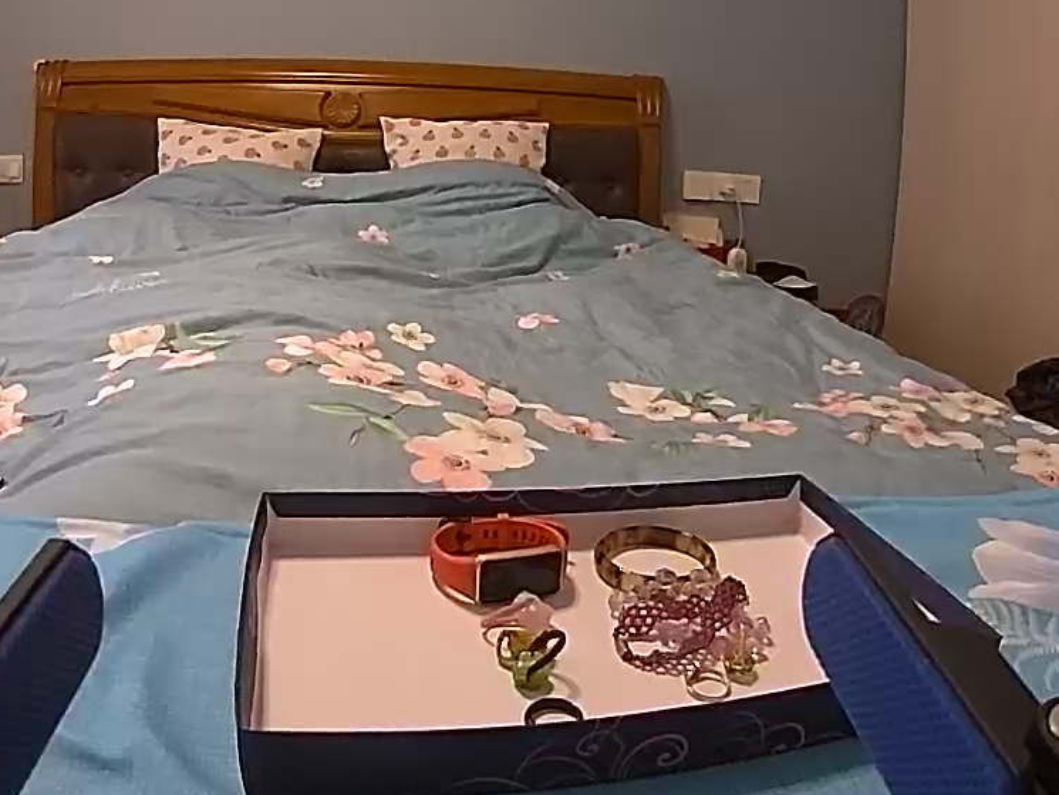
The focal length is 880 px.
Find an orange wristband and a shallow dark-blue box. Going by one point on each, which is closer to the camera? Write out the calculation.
Orange wristband: at (495, 556), depth ≈ 37.8 cm
Shallow dark-blue box: at (542, 767), depth ≈ 25.9 cm
Depths: 25.9 < 37.8
Closer: shallow dark-blue box
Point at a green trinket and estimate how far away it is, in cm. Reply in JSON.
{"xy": [530, 656], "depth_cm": 33.1}
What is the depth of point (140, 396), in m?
0.753
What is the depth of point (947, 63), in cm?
229.5
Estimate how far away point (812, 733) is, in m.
0.276
